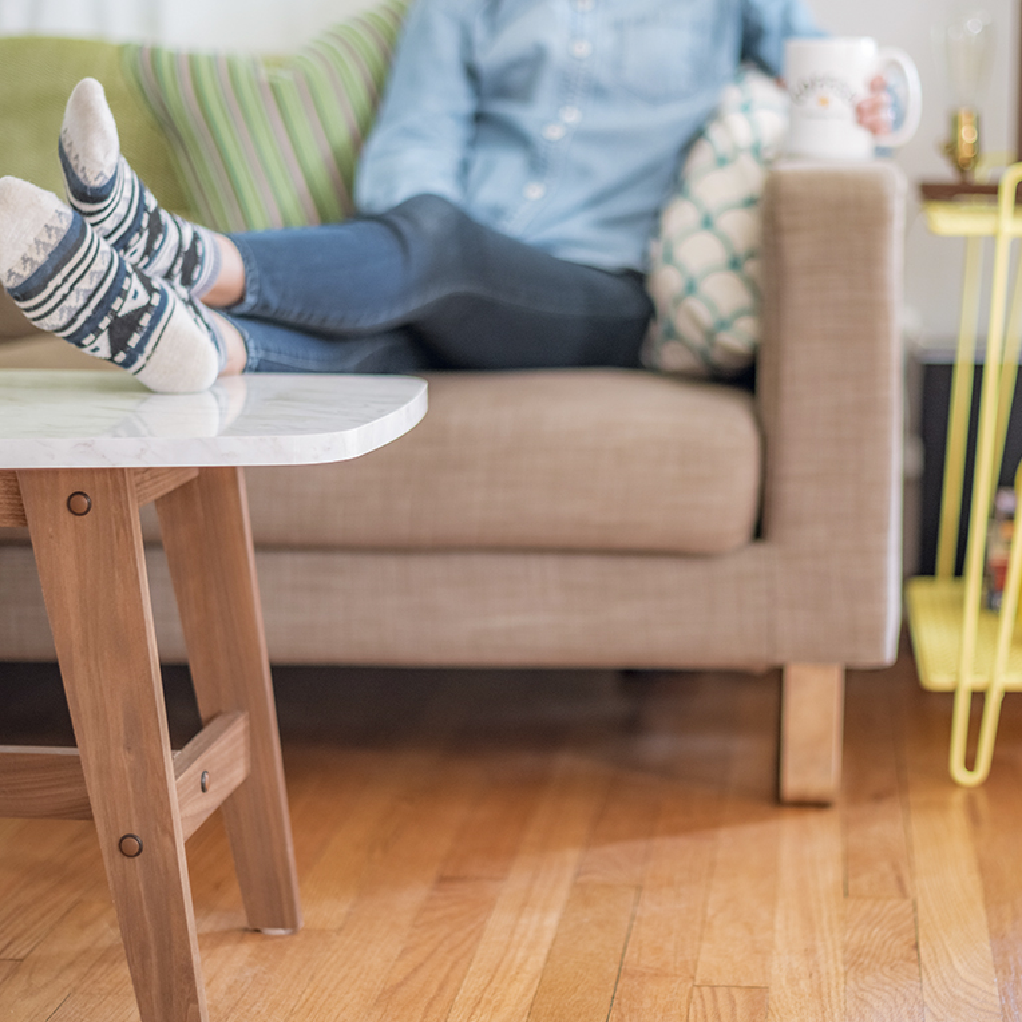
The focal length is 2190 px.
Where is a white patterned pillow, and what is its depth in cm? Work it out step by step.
Pixel: (714, 237)
Opposite edges: (685, 373), (751, 68)
Apparent span = sqrt((751 - 685)**2 + (373 - 68)**2) = 312 px
Actual span ~ 30.7 cm
Distance from the camera = focal length * actual span / apparent span = 2190 * 30.7 / 312 = 215.5 cm
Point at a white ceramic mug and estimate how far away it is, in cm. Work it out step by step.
Pixel: (840, 96)
Opposite edges: (789, 111), (916, 76)
Apparent span = sqrt((916 - 789)**2 + (111 - 76)**2) = 132 px
Actual span ~ 12.8 cm
Distance from the camera = focal length * actual span / apparent span = 2190 * 12.8 / 132 = 212.4 cm
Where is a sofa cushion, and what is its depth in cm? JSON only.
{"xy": [502, 470], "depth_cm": 195.1}
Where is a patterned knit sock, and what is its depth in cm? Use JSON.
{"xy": [95, 292], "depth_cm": 158.3}
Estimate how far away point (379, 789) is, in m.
2.06
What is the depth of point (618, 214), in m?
2.30
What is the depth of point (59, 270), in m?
1.56
